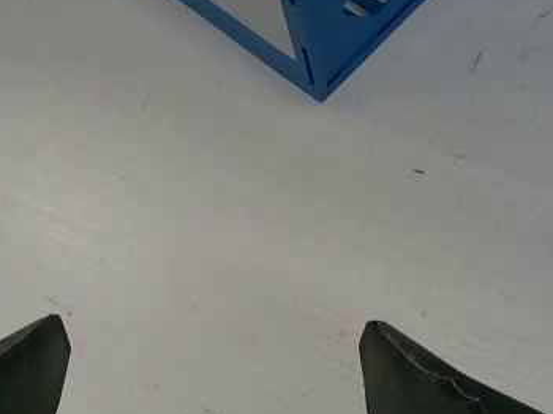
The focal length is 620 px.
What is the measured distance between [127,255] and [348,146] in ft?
0.441

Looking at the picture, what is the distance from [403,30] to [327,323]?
0.559 feet

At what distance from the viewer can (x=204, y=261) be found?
1.075 ft

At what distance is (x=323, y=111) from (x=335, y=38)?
0.136ft

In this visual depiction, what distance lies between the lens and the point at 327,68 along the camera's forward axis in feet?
1.108

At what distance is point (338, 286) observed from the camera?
309 millimetres

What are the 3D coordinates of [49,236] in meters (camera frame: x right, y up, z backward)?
(-0.132, -0.017, -0.353)

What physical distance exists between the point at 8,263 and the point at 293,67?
0.647ft

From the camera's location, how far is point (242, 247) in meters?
0.327

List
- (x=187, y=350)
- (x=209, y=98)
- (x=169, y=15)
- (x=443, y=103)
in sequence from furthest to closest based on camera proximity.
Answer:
(x=169, y=15) → (x=209, y=98) → (x=443, y=103) → (x=187, y=350)

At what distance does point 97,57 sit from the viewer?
39.7 cm

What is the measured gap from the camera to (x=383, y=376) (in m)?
0.130

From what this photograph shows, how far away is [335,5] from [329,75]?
0.044 metres

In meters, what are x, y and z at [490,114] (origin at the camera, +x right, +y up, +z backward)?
(0.109, 0.047, -0.329)

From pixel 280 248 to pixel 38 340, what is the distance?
0.203 m

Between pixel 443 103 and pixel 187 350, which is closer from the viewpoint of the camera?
pixel 187 350

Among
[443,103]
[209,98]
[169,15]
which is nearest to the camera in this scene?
[443,103]

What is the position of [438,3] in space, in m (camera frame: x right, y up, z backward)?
(0.089, 0.112, -0.360)

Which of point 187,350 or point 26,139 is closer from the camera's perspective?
point 187,350

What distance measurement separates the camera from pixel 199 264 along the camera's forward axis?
1.076 ft

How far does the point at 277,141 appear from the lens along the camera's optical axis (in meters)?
0.348

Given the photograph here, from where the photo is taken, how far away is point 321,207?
0.327 metres

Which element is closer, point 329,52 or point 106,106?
point 329,52
